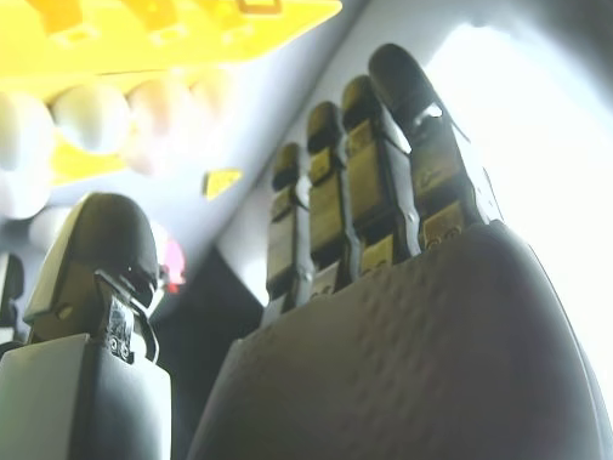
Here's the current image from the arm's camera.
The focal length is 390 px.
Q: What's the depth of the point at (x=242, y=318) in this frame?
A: I'd say 70.5 cm.
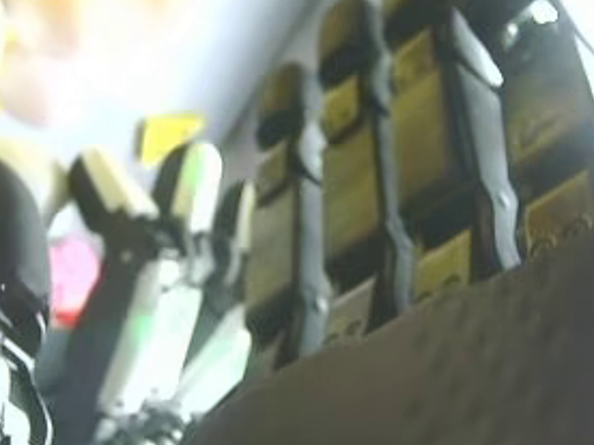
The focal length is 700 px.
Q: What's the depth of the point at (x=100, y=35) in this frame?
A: I'd say 23.1 cm.
